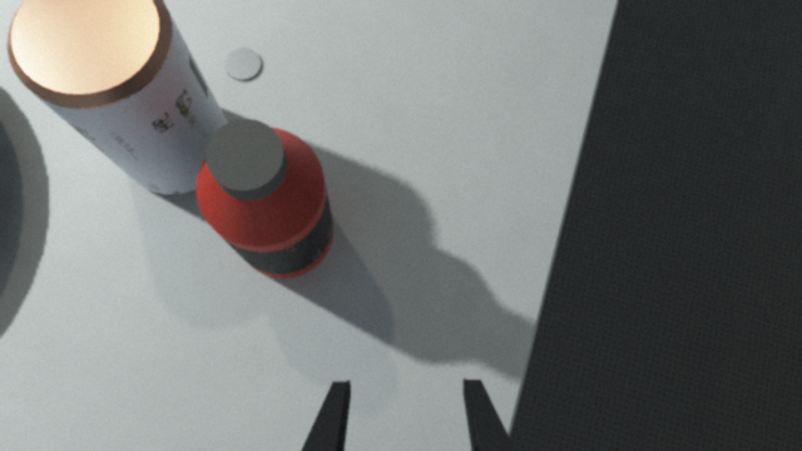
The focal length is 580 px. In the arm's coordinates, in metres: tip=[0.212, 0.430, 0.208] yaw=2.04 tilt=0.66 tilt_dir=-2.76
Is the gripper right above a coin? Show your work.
Coin: at (242, 64)
Going straight down, the gripper lands at: (387, 382)
Offset right in the image ~ -0.092 m
Offset up in the image ~ 0.197 m
Image right, in the arm's axes = (cos(yaw), sin(yaw)) = (cos(2.04), sin(2.04)) = (-0.452, 0.892)
Image up, in the arm's axes = (-sin(yaw), cos(yaw)) = (-0.892, -0.452)
Move = offset right * image right + offset up * image up = -0.092 * (-0.452, 0.892) + 0.197 * (-0.892, -0.452) = (-0.134, -0.171) m
New position = tip + move = (0.212, 0.430) + (-0.134, -0.171) = (0.078, 0.259) m
Length of the move = sqrt((-0.134)**2 + (-0.171)**2) = 0.217 m
Lined up (within 0.02 m)? 0.217 >= 0.02, so no
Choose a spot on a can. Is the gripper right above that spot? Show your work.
Can: at (119, 84)
Going straight down, the gripper lands at: (387, 382)
Offset right in the image ~ -0.112 m
Offset up in the image ~ 0.117 m
Image right, in the arm's axes = (cos(yaw), sin(yaw)) = (cos(2.04), sin(2.04)) = (-0.452, 0.892)
Image up, in the arm's axes = (-sin(yaw), cos(yaw)) = (-0.892, -0.452)
Move = offset right * image right + offset up * image up = -0.112 * (-0.452, 0.892) + 0.117 * (-0.892, -0.452) = (-0.054, -0.153) m
New position = tip + move = (0.212, 0.430) + (-0.054, -0.153) = (0.158, 0.277) m
Length of the move = sqrt((-0.054)**2 + (-0.153)**2) = 0.162 m
Lined up (within 0.02 m)? 0.162 >= 0.02, so no
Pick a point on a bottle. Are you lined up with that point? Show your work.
Bottle: at (266, 198)
Going straight down, the gripper lands at: (387, 382)
Offset right in the image ~ -0.054 m
Offset up in the image ~ 0.075 m
Image right, in the arm's axes = (cos(yaw), sin(yaw)) = (cos(2.04), sin(2.04)) = (-0.452, 0.892)
Image up, in the arm's axes = (-sin(yaw), cos(yaw)) = (-0.892, -0.452)
Move = offset right * image right + offset up * image up = -0.054 * (-0.452, 0.892) + 0.075 * (-0.892, -0.452) = (-0.042, -0.082) m
New position = tip + move = (0.212, 0.430) + (-0.042, -0.082) = (0.170, 0.348) m
Length of the move = sqrt((-0.042)**2 + (-0.082)**2) = 0.092 m
Lined up (within 0.02 m)? 0.092 >= 0.02, so no
